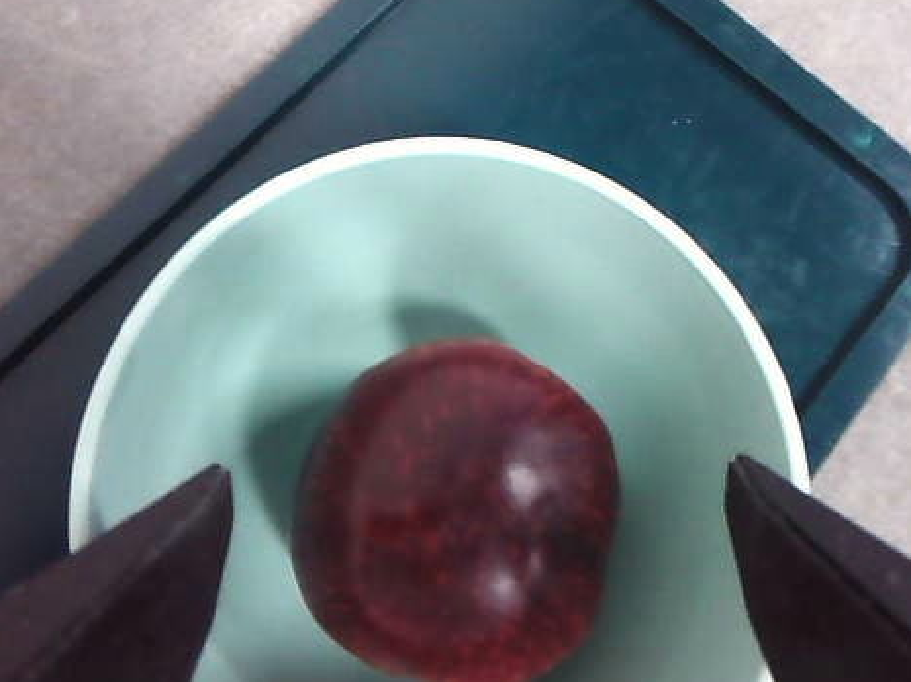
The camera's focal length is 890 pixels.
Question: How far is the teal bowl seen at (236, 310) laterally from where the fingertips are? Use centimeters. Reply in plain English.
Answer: The sideways correction needed to align the end effector with the teal bowl seen at (236, 310) is 5.2 cm left.

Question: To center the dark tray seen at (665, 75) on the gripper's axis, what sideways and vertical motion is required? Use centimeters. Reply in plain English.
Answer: To center the dark tray seen at (665, 75) on the tool axis, the gripper moves 4.8 cm right and 3.6 cm up.

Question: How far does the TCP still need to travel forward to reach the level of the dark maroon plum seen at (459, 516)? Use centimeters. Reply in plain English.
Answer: Along where the gripper points, the separation between its tips and the dark maroon plum seen at (459, 516) is 2.2 cm.

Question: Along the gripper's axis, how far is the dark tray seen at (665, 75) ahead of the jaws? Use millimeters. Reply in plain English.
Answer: The along-axis distance from the fingertips to the dark tray seen at (665, 75) works out to 140 mm.

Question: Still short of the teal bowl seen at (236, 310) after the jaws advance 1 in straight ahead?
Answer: yes

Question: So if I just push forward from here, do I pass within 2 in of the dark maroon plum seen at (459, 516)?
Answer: yes

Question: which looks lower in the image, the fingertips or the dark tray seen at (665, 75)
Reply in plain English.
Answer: The fingertips are lower in the image.

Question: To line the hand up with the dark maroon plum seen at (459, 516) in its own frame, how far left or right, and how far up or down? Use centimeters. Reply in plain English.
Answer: To line the gripper up with the dark maroon plum seen at (459, 516) in its own frame, it should move 0.5 cm left and 2.1 cm down.

